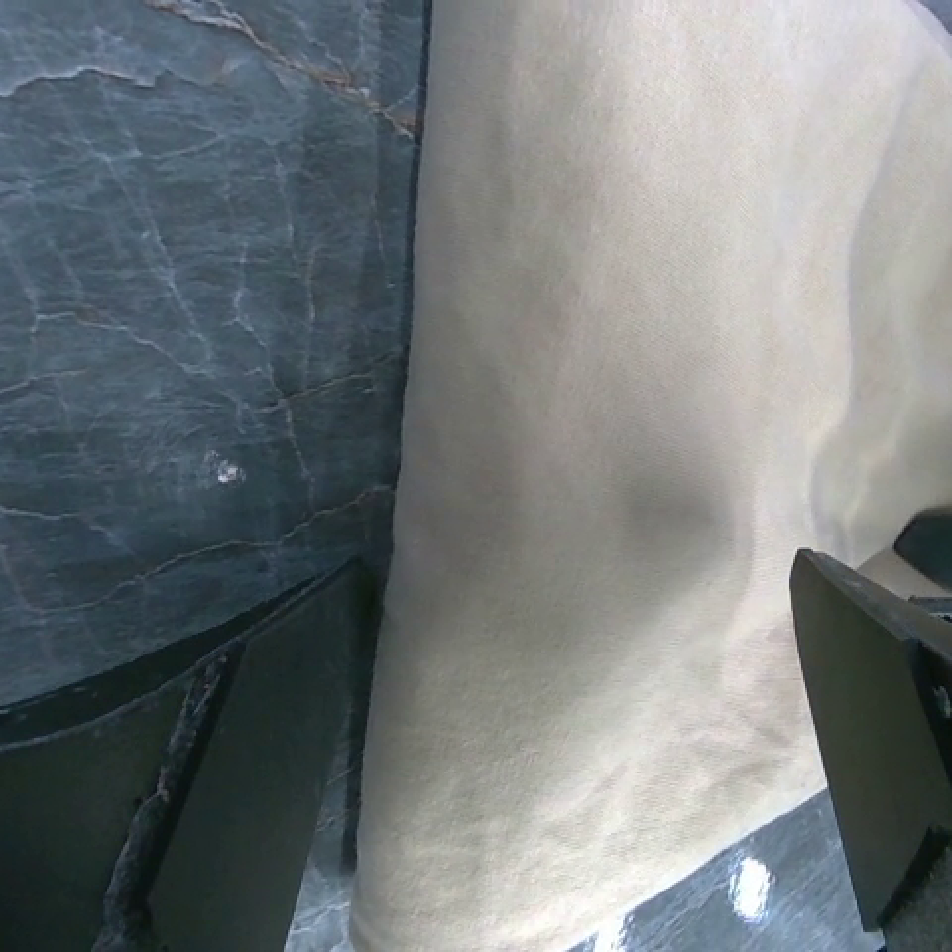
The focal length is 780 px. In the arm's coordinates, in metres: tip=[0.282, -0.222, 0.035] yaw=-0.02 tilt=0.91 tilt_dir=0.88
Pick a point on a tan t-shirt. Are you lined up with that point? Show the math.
Tan t-shirt: at (691, 397)
Going straight down, the gripper lands at: (573, 575)
Offset right in the picture: about 0.023 m
Offset up in the picture: about 0.032 m
Picture right, in the arm's axes = (cos(yaw), sin(yaw)) = (cos(-0.02), sin(-0.02)) = (1.000, -0.020)
Picture up, in the arm's axes = (-sin(yaw), cos(yaw)) = (0.020, 1.000)
Move = offset right * picture right + offset up * picture up = 0.023 * (1.000, -0.020) + 0.032 * (0.020, 1.000) = (0.024, 0.032) m
New position = tip + move = (0.282, -0.222) + (0.024, 0.032) = (0.306, -0.190) m
Length of the move = sqrt(0.024^2 + 0.032^2) = 0.040 m
Lined up (within 0.02 m)? 0.040 >= 0.02, so no
